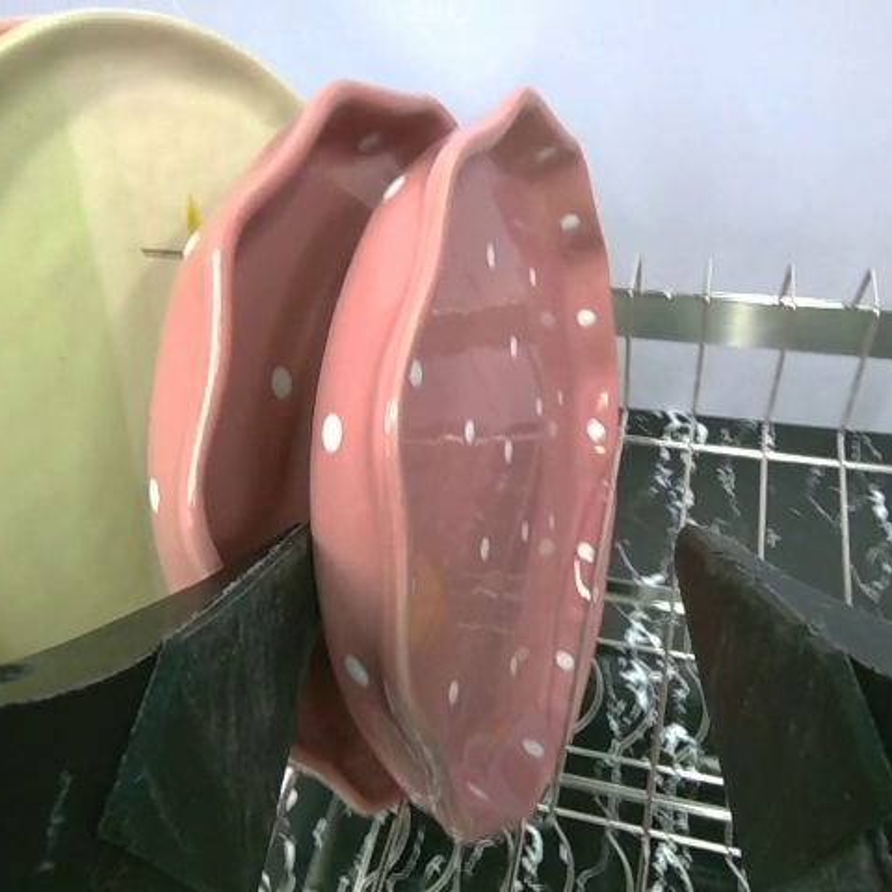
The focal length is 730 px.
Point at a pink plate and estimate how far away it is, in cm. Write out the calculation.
Pixel: (467, 417)
Endpoints: (465, 129), (465, 839)
Span in pixels = 839 − 129 = 710 px
Physical span ≈ 15.8 cm
Distance from the camera = focal length × physical span / span in pixels = 730 × 15.8 / 710 = 16.2 cm
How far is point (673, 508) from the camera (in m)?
0.668
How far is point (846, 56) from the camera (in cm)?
43.5
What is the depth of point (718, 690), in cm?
12.4
